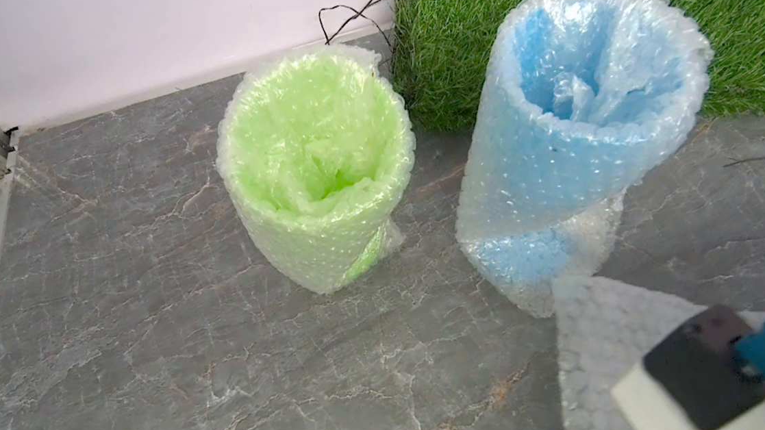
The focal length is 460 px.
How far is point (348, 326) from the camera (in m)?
0.361
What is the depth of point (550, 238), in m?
0.318
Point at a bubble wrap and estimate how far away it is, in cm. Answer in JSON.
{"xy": [316, 139], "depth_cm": 24.8}
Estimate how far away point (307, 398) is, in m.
0.344
